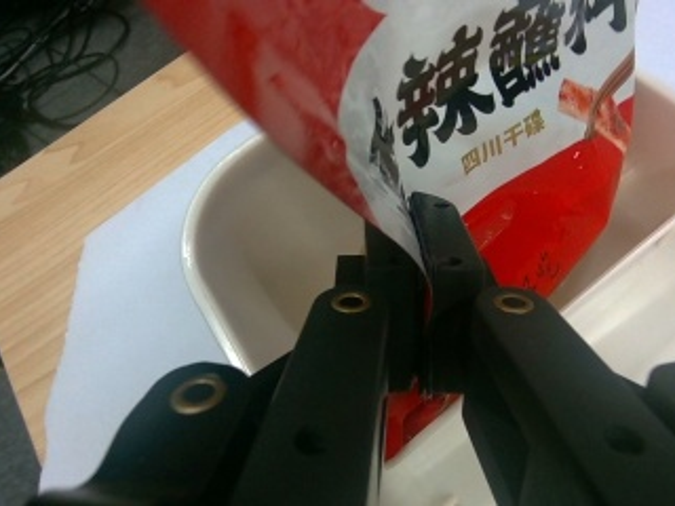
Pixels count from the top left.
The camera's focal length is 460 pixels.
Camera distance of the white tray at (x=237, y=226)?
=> It's 0.115 metres away.
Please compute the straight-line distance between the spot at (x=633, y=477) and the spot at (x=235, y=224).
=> Looks like 0.095 metres.
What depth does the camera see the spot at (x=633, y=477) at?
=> Looks like 0.044 metres.
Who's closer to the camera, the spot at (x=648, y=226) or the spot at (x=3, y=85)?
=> Going with the spot at (x=648, y=226).
